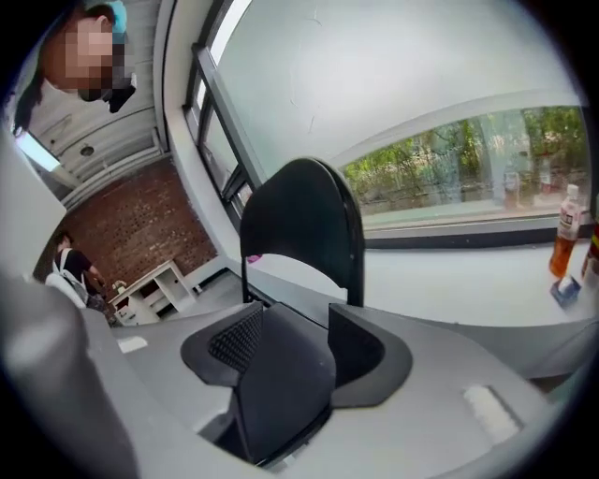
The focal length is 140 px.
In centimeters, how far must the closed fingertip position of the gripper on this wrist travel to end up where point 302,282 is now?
50.7

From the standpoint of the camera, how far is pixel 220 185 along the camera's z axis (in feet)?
4.970

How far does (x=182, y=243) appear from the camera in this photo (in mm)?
2071

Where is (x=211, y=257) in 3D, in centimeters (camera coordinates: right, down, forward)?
(-161.1, 39.7, 238.9)

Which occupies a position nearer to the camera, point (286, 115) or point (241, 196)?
point (286, 115)

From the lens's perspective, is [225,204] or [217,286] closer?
[225,204]

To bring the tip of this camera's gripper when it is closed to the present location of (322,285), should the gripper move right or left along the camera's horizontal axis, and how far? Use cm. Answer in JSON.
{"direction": "right", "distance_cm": 9.9}

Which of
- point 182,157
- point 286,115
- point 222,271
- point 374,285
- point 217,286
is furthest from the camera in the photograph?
point 222,271

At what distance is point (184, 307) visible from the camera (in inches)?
66.54

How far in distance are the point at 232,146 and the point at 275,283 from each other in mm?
954

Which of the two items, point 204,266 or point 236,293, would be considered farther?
point 204,266

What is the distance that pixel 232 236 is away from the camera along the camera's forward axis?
166.1 cm

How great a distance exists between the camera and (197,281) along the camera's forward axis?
7.038 feet

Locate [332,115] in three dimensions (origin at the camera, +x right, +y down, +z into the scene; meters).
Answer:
(0.137, -0.482, 0.454)

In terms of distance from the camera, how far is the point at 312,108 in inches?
19.06

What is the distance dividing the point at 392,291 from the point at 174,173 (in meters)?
3.264

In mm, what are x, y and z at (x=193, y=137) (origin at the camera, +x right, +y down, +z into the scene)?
(-1311, -1244, 1304)

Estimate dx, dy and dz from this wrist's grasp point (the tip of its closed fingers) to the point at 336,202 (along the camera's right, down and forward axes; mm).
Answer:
(52, -93, 53)

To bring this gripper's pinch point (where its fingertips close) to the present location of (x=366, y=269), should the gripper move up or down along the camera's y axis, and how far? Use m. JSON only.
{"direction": "down", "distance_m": 0.070}

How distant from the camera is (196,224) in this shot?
2.238 meters

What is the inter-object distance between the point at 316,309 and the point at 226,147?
1.580m

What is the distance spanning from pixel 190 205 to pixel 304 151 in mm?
2517

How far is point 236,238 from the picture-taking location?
1690 millimetres

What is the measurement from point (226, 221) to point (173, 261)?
1399mm

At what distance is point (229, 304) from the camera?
4.921 ft

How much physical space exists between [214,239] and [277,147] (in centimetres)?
160.1

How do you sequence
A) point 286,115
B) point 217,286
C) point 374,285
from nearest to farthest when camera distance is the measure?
point 374,285
point 286,115
point 217,286
